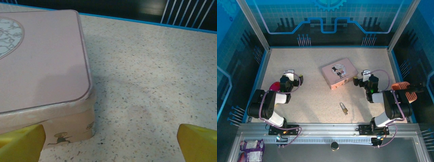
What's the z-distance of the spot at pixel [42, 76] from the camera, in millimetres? 110 mm
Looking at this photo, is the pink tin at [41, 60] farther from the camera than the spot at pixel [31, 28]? Nope
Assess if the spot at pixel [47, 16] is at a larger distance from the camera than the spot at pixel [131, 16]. Nope
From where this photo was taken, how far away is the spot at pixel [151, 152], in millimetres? 152 mm
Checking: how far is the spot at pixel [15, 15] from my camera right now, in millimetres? 186 mm
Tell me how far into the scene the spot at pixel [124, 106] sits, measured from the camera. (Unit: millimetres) 192 mm
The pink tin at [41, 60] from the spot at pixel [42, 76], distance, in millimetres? 22 mm
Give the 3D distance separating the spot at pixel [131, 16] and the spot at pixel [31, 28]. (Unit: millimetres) 333 mm
